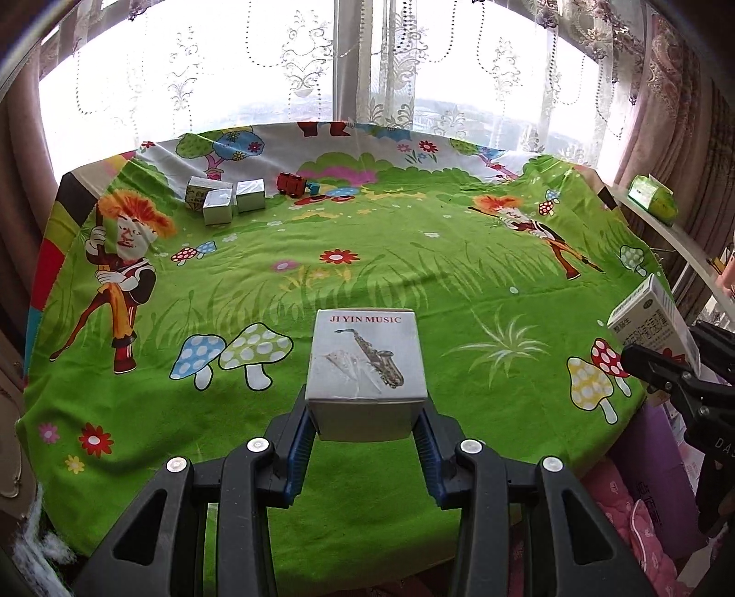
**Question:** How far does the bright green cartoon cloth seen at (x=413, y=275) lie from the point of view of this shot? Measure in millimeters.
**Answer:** The camera is 276 mm from the bright green cartoon cloth seen at (x=413, y=275).

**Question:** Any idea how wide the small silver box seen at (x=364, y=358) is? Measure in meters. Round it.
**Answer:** 0.04 m wide.

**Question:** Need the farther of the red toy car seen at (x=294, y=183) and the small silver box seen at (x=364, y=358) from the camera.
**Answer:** I'd go with the red toy car.

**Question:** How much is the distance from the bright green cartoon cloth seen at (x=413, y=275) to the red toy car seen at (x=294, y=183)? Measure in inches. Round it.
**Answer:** About 11 in, straight-line.

